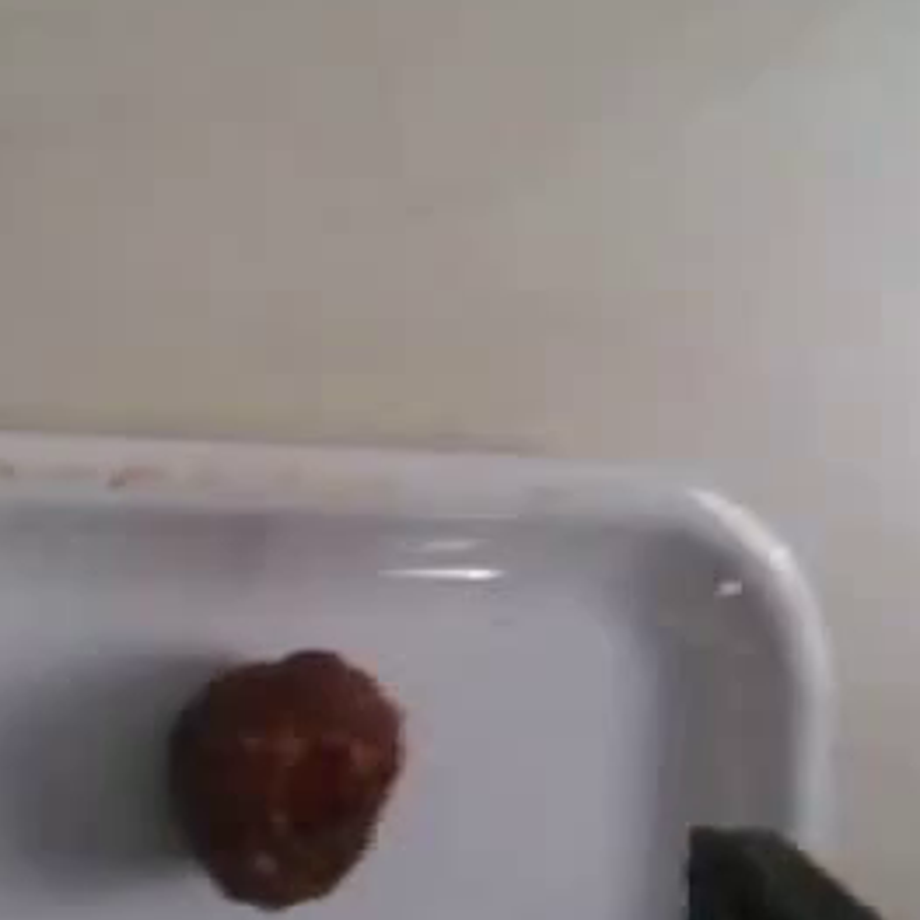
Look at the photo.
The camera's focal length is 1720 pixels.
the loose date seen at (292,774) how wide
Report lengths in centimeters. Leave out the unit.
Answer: 2.3
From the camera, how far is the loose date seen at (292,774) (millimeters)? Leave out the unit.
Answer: 172
